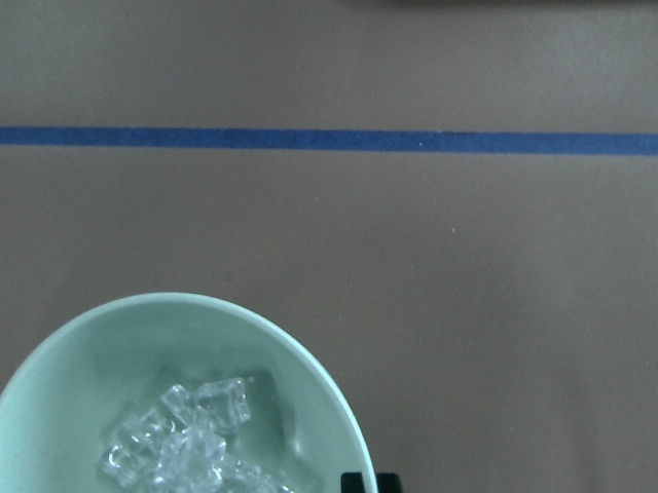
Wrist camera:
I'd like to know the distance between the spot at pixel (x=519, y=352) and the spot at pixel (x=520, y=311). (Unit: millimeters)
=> 17 mm
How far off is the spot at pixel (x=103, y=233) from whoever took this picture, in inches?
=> 9.1 in
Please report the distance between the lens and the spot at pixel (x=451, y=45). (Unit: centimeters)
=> 22.2 cm
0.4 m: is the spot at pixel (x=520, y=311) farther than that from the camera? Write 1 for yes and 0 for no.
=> 0
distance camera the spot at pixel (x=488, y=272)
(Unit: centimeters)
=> 20.5 cm
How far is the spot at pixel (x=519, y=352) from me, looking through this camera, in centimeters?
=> 19.9 cm
